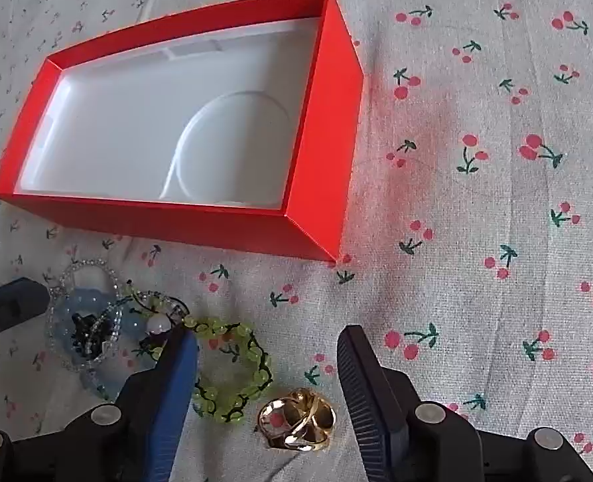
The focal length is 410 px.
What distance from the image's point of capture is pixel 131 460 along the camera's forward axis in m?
0.067

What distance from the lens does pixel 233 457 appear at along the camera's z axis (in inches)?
6.02

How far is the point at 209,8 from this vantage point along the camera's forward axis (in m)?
0.149

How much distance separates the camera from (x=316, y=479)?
13.9 cm

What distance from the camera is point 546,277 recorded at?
130 mm

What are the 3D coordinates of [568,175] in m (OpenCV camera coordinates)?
(0.108, -0.025, 0.135)

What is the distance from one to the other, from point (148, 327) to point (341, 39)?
15.2cm

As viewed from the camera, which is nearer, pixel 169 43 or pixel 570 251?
pixel 570 251

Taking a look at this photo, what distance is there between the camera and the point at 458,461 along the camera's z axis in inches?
2.53

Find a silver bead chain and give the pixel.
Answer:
(81, 271)

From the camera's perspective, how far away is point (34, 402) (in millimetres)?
189

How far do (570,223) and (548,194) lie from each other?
1.4 centimetres

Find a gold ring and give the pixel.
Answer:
(297, 419)

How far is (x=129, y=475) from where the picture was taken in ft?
0.210

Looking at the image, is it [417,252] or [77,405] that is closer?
[417,252]

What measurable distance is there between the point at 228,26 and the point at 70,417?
0.210 meters

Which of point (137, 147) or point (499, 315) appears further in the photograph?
point (137, 147)

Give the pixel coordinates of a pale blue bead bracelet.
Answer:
(67,307)

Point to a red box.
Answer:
[214, 223]

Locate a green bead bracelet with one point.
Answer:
(234, 366)

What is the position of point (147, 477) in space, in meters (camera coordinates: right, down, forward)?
(-0.028, 0.045, 0.065)

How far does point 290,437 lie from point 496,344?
3.38 inches
